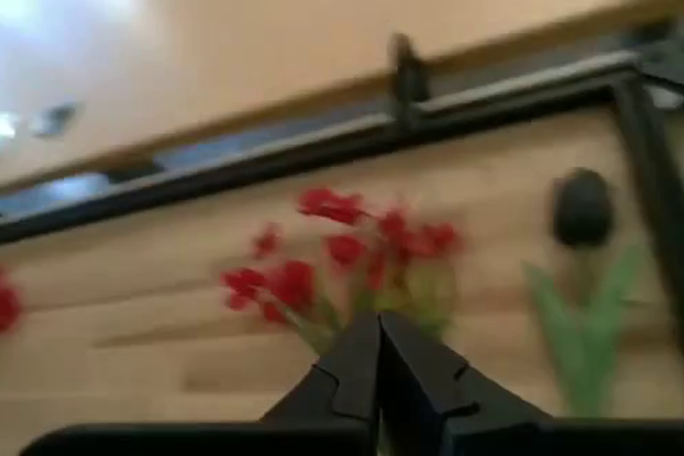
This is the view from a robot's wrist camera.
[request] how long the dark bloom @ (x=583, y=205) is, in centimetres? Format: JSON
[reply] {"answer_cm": 5}
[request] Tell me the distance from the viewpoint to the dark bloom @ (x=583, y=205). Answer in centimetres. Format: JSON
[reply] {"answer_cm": 27}
